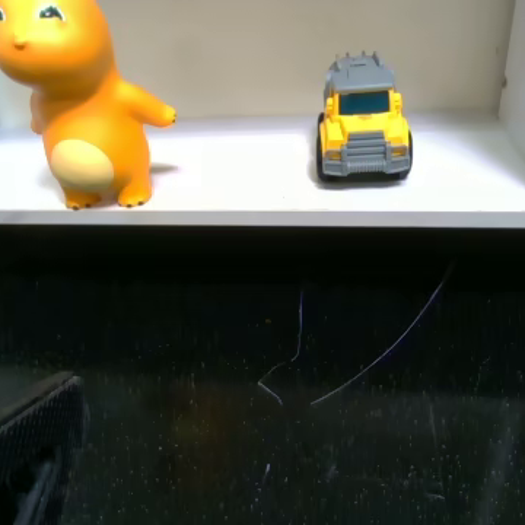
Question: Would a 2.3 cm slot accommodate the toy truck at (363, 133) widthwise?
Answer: no

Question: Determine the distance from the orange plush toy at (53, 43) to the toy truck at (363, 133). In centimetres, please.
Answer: Around 18.6 cm.

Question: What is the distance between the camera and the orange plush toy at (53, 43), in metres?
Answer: About 0.256 m from the camera.

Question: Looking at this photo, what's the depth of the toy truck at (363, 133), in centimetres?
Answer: Maybe 30.0 cm.

